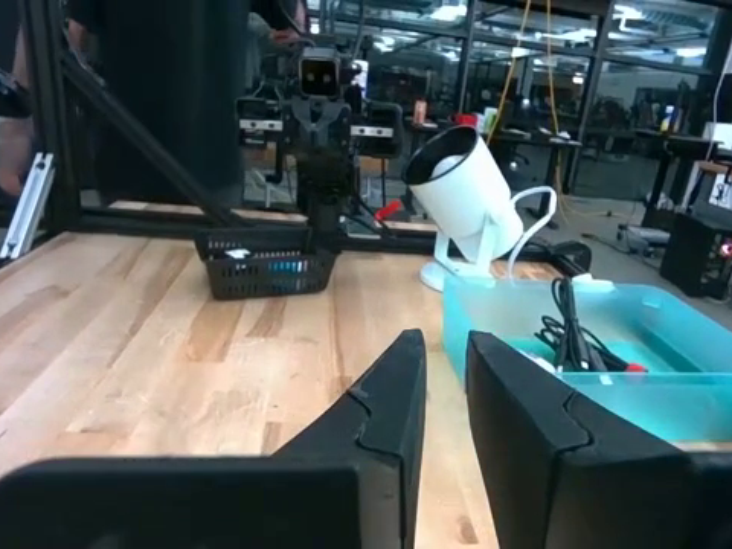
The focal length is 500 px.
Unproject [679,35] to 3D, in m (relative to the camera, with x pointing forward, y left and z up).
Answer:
(3.901, -2.608, 1.987)

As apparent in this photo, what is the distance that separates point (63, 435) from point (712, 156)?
418.0cm

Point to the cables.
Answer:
[571, 339]

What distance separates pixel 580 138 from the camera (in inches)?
166.58

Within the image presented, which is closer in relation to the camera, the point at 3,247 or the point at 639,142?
the point at 3,247

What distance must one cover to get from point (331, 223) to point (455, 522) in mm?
513

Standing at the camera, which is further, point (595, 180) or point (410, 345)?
point (595, 180)

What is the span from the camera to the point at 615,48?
13.159 feet

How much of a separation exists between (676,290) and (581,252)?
2.94 m

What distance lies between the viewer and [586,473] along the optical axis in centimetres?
5.2

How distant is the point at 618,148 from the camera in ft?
14.00

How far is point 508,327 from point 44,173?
0.61m

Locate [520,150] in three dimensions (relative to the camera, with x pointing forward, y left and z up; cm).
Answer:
(444.8, -142.1, 113.7)

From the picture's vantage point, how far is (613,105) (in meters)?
4.15

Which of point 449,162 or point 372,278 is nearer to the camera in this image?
point 449,162

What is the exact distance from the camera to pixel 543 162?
14.794 feet

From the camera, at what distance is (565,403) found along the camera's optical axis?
69 millimetres

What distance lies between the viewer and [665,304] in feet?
1.69
